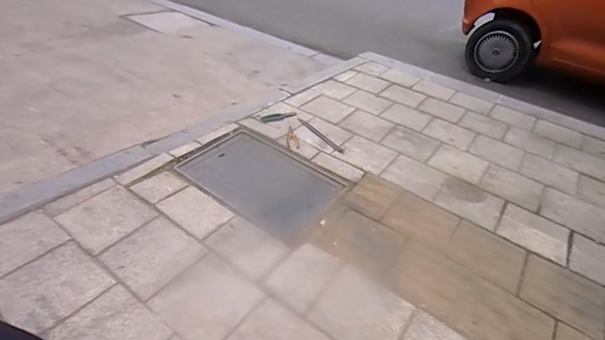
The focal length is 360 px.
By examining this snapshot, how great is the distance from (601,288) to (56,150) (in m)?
2.043

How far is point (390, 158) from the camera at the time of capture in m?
1.665

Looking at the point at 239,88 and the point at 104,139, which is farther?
the point at 239,88

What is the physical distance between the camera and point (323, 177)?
151.0 cm

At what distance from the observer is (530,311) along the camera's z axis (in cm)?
111.2

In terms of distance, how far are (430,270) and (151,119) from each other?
139.7 cm

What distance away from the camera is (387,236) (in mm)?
1255

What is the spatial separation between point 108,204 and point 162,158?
0.289 metres

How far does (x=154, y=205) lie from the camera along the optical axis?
49.99 inches

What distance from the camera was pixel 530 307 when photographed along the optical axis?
112.5 centimetres

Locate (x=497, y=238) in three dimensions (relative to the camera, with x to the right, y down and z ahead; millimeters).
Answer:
(722, 255, 1344)

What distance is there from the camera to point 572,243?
1345 millimetres

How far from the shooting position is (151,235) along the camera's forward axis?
117.8 cm

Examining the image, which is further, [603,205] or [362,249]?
[603,205]

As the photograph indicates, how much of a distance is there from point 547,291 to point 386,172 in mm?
703

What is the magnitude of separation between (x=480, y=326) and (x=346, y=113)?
1198 mm

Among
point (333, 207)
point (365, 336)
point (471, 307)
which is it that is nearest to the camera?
point (365, 336)

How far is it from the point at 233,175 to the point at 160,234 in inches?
15.19

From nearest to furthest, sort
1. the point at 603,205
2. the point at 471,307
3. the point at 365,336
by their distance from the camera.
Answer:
the point at 365,336 < the point at 471,307 < the point at 603,205

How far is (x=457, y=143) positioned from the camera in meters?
1.804

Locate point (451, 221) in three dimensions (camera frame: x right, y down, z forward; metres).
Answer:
(0.567, 0.197, 1.379)

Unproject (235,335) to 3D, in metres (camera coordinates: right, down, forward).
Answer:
(-0.175, 0.436, 0.952)

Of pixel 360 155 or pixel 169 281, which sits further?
pixel 360 155
